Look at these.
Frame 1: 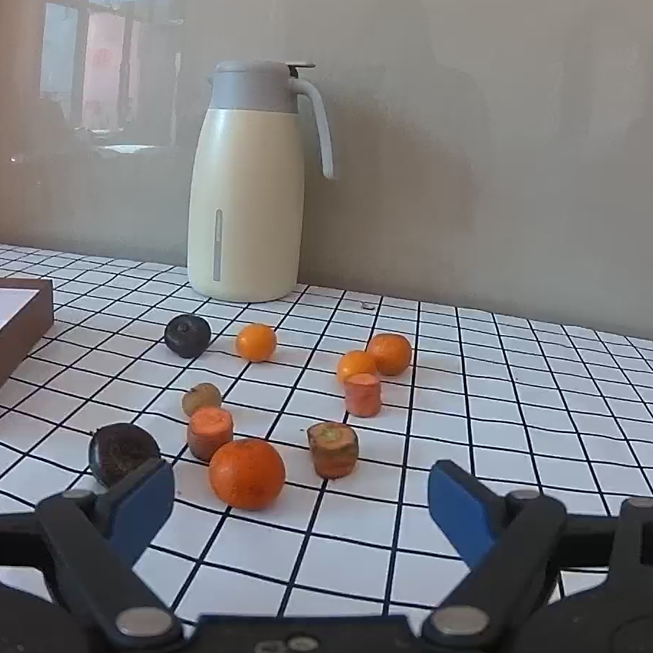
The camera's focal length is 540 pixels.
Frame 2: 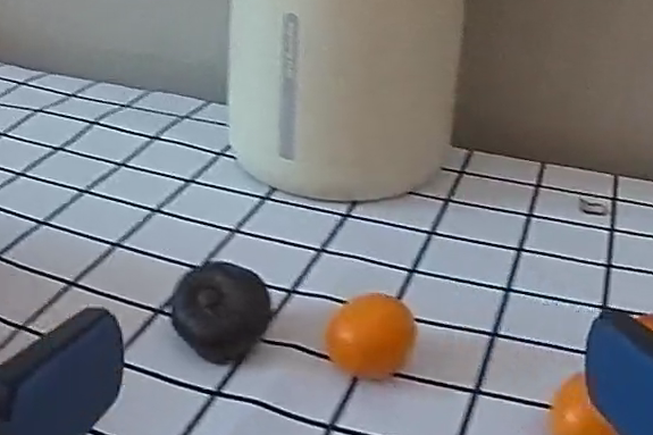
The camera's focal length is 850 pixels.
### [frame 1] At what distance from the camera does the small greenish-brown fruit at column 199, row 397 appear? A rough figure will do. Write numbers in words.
three hundred sixty-eight millimetres

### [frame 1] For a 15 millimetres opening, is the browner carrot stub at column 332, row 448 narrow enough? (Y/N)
N

